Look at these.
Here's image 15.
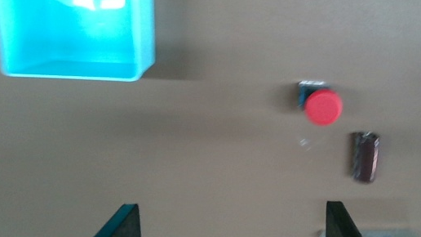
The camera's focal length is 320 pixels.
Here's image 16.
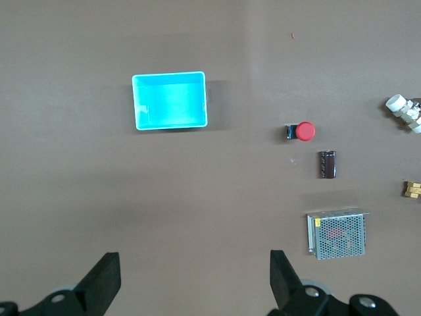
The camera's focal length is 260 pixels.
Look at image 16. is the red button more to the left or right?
Right
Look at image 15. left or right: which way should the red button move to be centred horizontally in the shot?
Left
